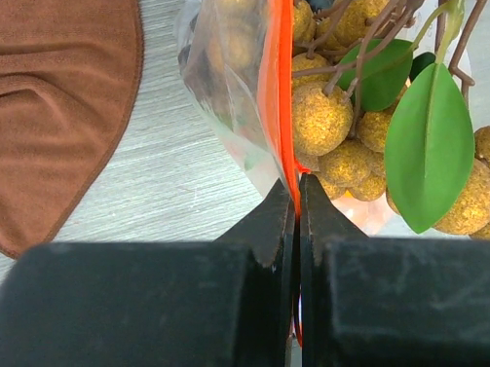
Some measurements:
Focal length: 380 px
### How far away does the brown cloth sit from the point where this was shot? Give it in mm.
299 millimetres

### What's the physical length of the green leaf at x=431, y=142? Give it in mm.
46 millimetres

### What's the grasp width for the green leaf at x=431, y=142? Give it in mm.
25 millimetres

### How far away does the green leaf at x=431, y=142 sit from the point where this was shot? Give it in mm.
108 millimetres

